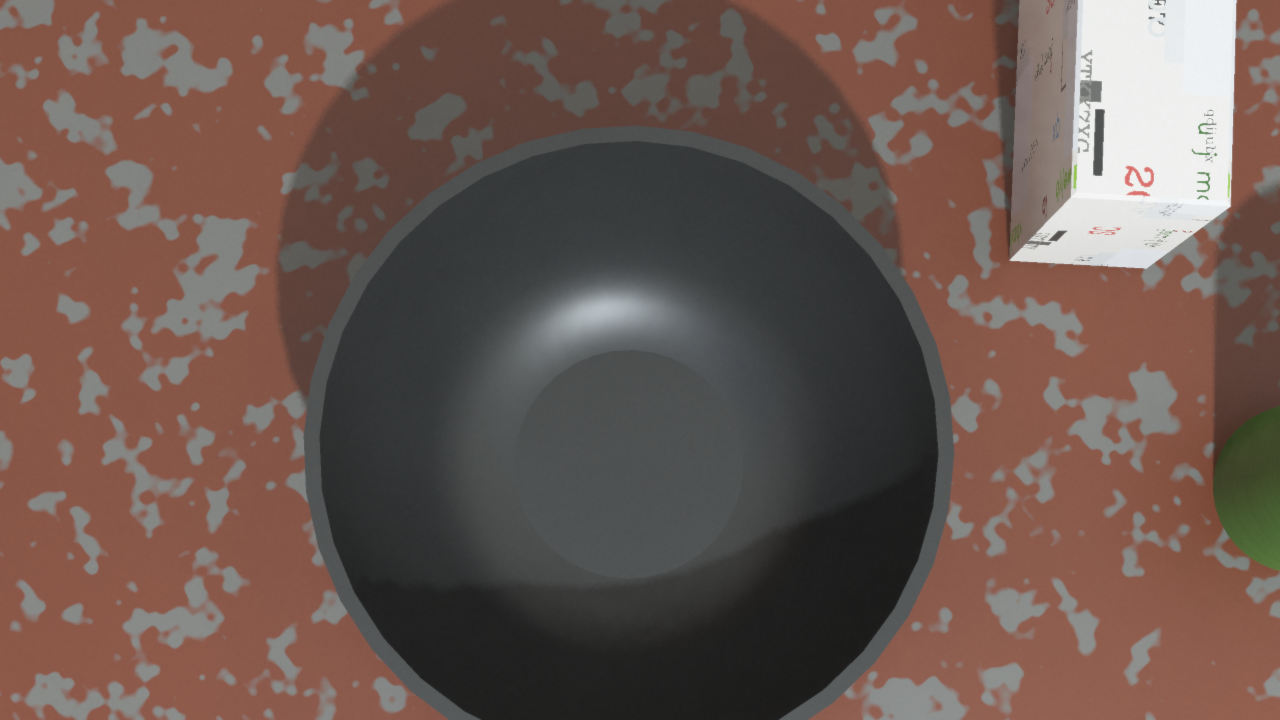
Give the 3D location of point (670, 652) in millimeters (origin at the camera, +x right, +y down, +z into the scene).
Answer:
(6, 59, 496)

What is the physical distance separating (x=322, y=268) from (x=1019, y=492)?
15.4cm

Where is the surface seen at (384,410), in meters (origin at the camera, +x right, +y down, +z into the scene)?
(-0.051, 0.010, 0.489)

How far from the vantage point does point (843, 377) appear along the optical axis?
495 mm

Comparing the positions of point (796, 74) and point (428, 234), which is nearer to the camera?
point (428, 234)

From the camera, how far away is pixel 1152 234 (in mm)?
477

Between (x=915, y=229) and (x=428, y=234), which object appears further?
(x=915, y=229)

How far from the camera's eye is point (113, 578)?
0.51 meters

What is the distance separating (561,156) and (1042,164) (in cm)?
9.4

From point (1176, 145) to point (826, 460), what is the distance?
101 mm

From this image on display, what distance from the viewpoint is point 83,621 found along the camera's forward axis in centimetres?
50.7

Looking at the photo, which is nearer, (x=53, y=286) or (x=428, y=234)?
(x=428, y=234)

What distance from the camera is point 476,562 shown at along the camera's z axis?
500mm

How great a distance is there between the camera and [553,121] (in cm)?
52.0

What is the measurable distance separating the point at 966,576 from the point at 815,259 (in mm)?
77

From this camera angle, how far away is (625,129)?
1.537ft

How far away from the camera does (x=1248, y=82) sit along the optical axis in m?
0.52
